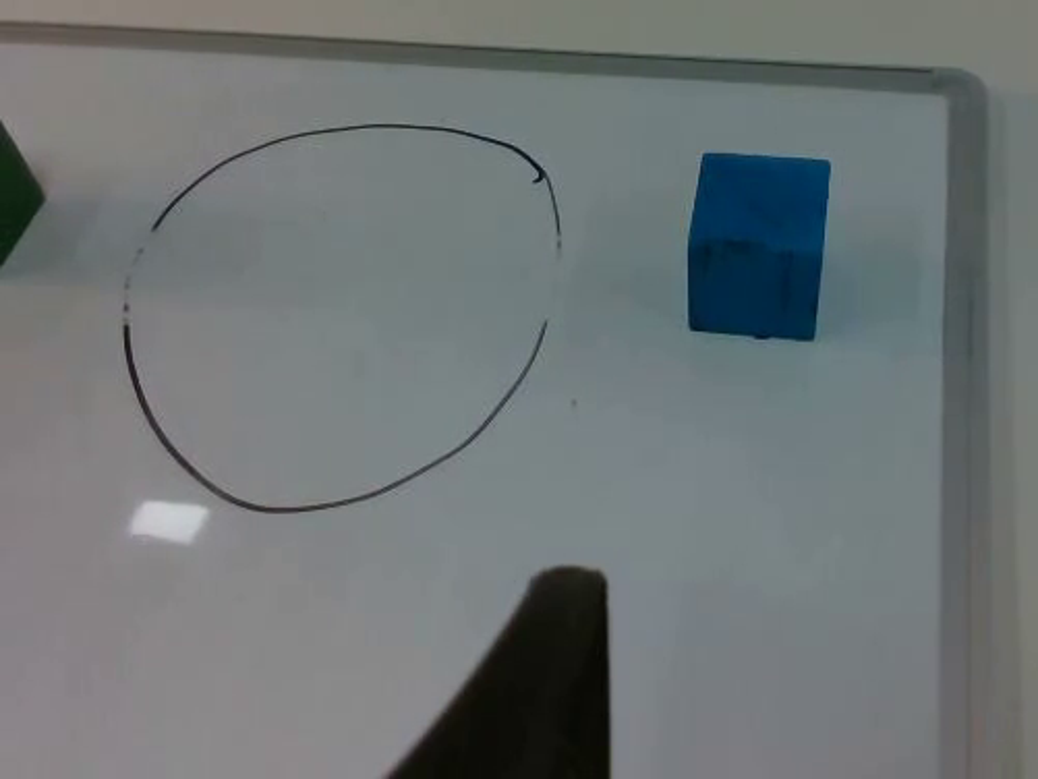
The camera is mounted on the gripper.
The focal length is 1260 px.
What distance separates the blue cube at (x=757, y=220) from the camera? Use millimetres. about 450 millimetres
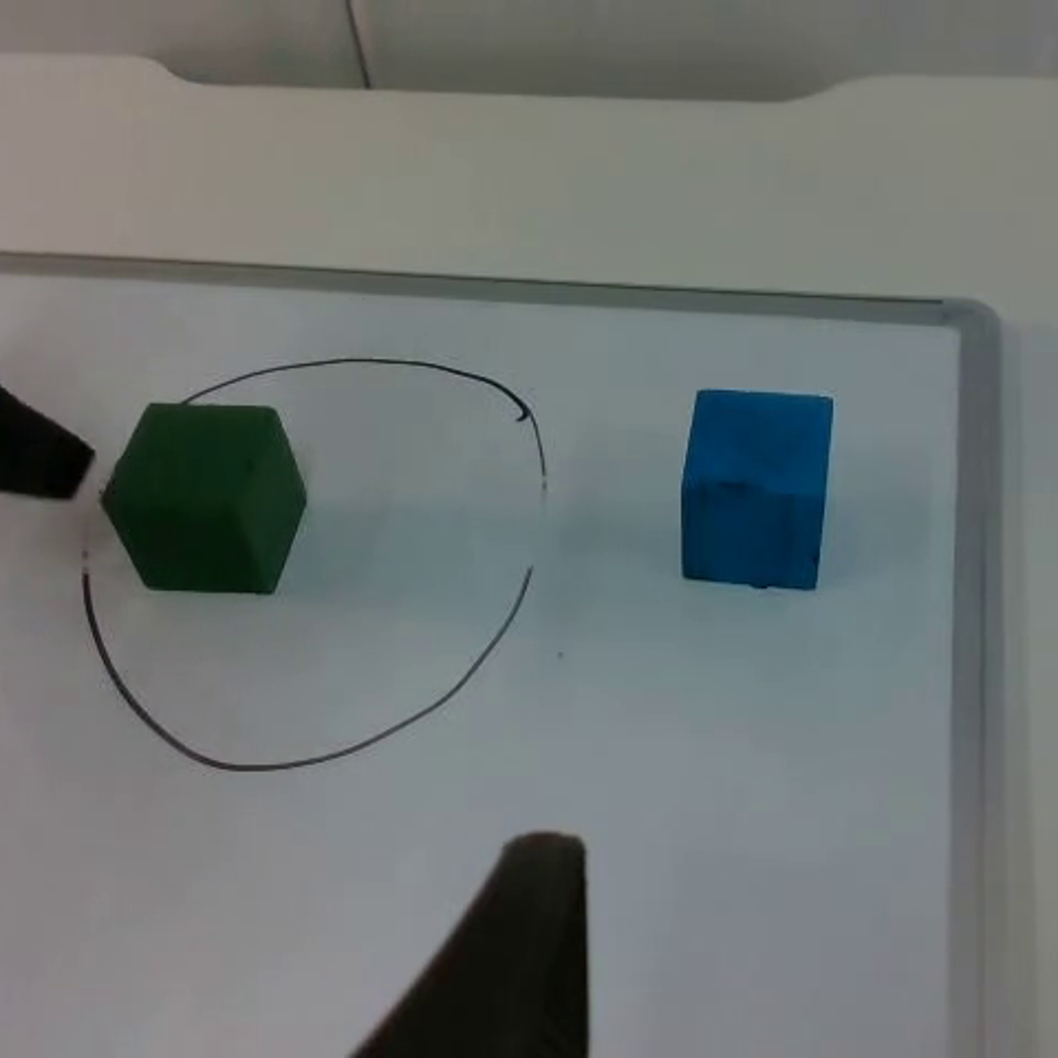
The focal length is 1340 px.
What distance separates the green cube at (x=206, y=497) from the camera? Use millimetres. about 455 millimetres
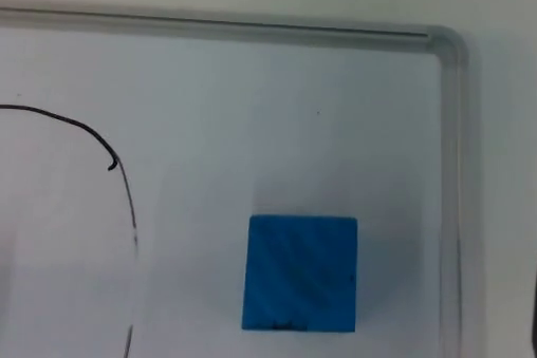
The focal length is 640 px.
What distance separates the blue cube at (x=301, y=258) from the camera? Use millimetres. about 279 millimetres
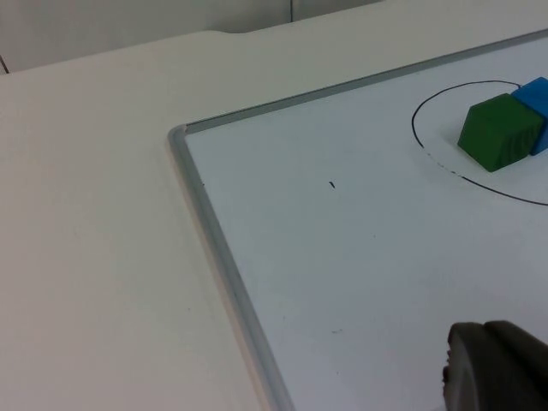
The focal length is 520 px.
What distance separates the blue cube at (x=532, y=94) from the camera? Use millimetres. about 534 millimetres
